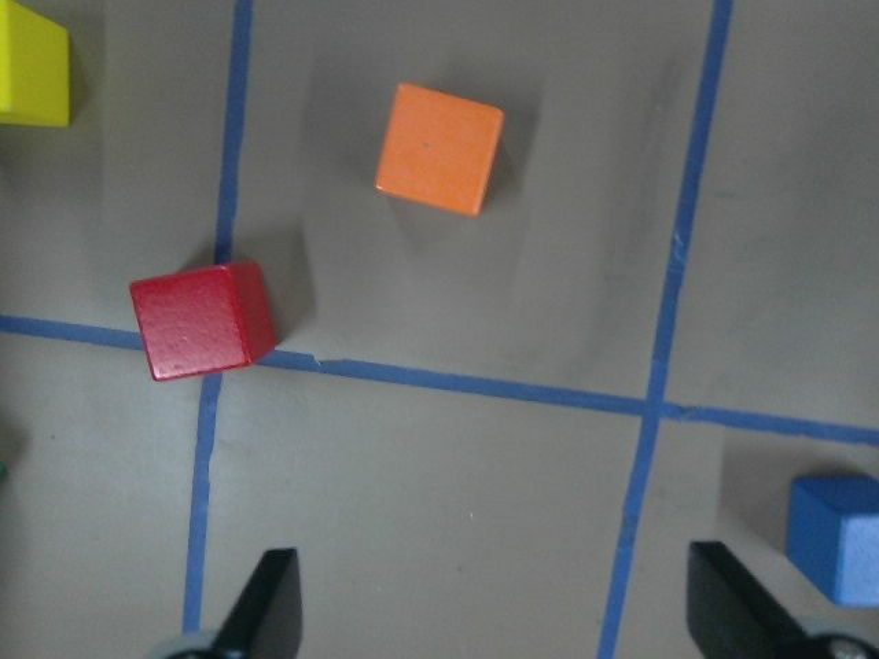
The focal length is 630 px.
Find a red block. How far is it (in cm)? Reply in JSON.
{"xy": [202, 319], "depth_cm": 29.8}
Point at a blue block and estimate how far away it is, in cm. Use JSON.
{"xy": [834, 511], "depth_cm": 32.2}
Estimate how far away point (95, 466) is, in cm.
36.0
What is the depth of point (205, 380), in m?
0.353
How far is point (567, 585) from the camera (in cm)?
37.0
